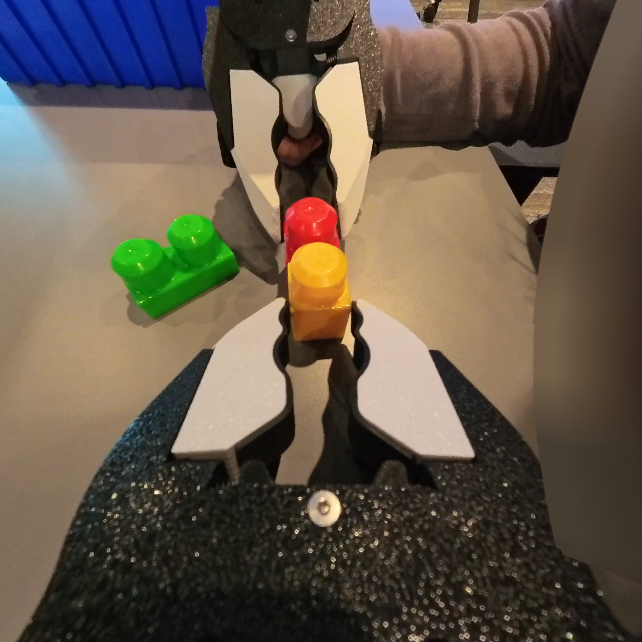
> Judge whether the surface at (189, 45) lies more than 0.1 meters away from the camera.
yes
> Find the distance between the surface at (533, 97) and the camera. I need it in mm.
approximately 243 millimeters
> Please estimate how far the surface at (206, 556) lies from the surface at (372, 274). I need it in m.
approximately 0.173 meters
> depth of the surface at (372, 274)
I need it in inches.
approximately 7.6 inches
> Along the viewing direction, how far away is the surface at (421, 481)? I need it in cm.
approximately 6.4 centimeters
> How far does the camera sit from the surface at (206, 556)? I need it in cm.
approximately 4.4 centimeters
